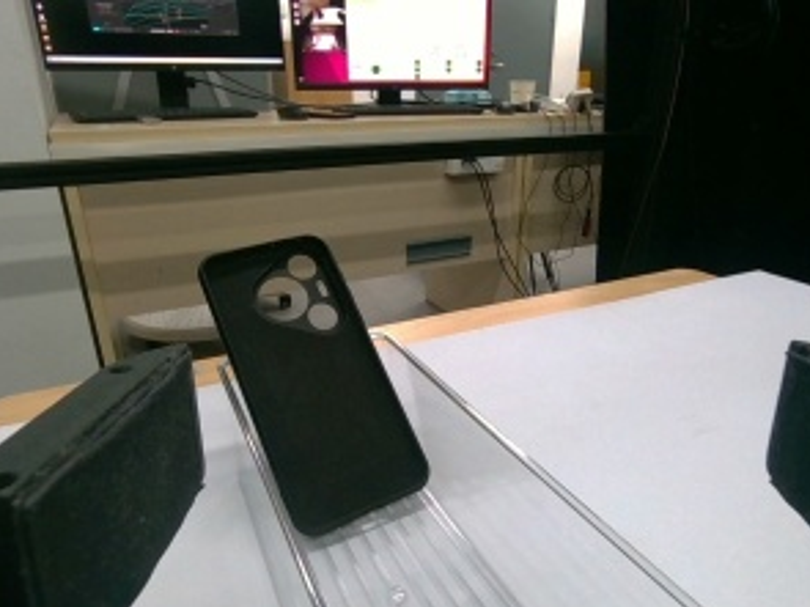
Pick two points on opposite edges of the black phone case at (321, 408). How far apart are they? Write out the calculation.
Real size ≈ 16.5 cm
Edges: (248, 248), (368, 510)
Size in pixels = √((368 - 248)² + (510 - 248)²) = 288 px
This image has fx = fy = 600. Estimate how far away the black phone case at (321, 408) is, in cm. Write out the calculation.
Depth = focal length × real size / size in pixels = 600 × 16.5 / 288 = 34.4 cm
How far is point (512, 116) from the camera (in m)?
1.694
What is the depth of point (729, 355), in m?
0.501
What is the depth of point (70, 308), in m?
1.311
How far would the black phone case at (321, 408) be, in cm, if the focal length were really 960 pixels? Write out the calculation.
Depth = focal length × real size / size in pixels = 960 × 16.5 / 288 = 55.0 cm
